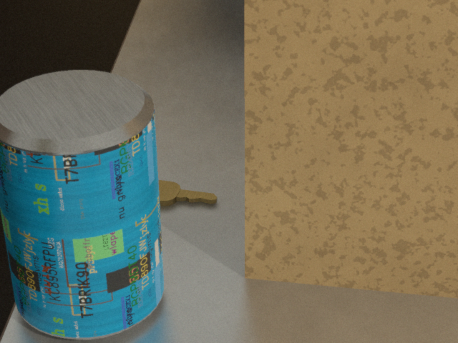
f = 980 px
Input: how far away is the can located at (81, 202) from the camera in this shot
Answer in centimetres.
Output: 41.9
Input: Is it the surface at (0, 231) or the key located at (176, 194) that's closer to the camera?
Output: key located at (176, 194)
Input: In three-dimensional space, how far apart are the key located at (176, 194) and the can located at (81, 202) (centimetres)?
Output: 15.0
Input: Please determine how far apart the surface at (268, 239) and the surface at (0, 231) are. Answer in centimetres.
Output: 165.7
Input: Estimate depth: the surface at (268, 239). Answer in centimetres.
Output: 48.9
Input: In three-dimensional space, how far apart are the surface at (152, 153) and the surface at (415, 130) (centimetres)?
Output: 11.9
